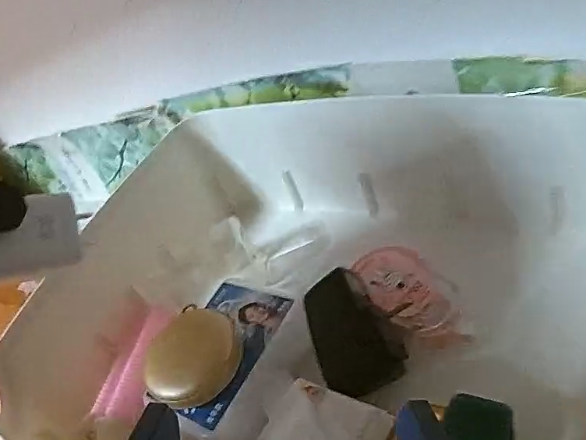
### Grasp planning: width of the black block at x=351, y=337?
around 3.8 cm

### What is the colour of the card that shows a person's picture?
Mainly blue

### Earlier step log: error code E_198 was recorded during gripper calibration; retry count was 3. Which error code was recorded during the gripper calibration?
E_198

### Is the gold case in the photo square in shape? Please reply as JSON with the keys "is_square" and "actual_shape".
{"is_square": false, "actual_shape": "round"}

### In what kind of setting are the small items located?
They are lying inside a white plastic container.

